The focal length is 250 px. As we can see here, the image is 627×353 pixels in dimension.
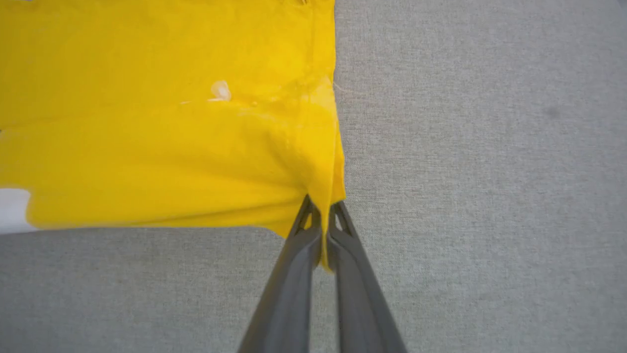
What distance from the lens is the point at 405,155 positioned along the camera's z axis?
16.6cm

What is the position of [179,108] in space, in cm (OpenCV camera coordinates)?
(-9.1, -4.7, 16.6)

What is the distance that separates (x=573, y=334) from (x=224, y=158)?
9.96 inches

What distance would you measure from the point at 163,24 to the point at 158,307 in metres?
0.202

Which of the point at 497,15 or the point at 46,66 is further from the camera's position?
the point at 497,15

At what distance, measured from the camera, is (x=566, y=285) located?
154 millimetres

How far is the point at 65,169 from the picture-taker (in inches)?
6.32

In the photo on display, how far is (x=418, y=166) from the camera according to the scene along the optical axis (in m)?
0.165

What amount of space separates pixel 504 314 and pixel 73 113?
0.325 meters

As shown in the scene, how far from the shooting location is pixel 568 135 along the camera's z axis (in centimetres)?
17.4

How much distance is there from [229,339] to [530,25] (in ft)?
1.090

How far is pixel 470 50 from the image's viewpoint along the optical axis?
187 mm

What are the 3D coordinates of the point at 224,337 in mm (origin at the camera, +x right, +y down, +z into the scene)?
(-54, 99, 149)

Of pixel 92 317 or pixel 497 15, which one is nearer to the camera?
pixel 92 317

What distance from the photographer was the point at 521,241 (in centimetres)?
15.8

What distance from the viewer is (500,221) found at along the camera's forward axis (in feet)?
0.524

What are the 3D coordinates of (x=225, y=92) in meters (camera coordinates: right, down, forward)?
(-0.060, -0.058, 0.169)

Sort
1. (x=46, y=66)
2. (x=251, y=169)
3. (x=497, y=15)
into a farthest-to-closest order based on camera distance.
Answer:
(x=497, y=15) > (x=46, y=66) > (x=251, y=169)

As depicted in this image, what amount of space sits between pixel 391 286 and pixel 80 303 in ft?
0.669

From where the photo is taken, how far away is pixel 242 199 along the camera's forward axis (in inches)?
6.07

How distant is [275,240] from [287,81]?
108 millimetres

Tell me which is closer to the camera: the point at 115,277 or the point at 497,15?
the point at 115,277

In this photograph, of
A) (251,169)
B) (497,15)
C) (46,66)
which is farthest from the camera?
(497,15)
